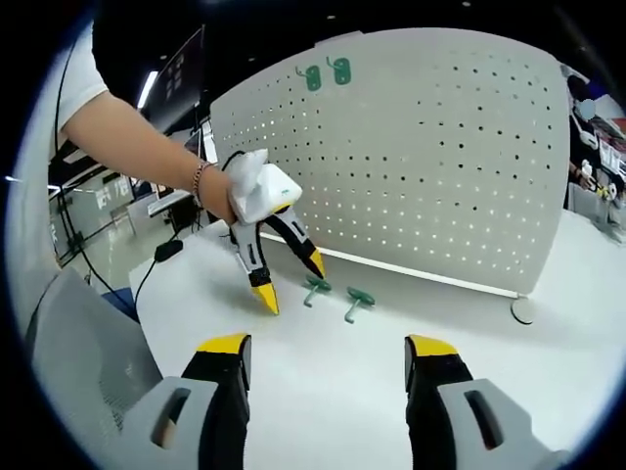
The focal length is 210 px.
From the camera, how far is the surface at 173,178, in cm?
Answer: About 22.7 centimeters.
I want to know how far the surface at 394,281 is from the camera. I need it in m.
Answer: I'd say 0.308 meters.
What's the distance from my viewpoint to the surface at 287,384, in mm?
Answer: Estimated at 177 millimeters.
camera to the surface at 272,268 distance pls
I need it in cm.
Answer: Close to 37.4 centimeters.
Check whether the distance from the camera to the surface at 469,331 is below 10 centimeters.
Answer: nope
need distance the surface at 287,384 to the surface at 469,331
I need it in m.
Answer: 0.226 meters
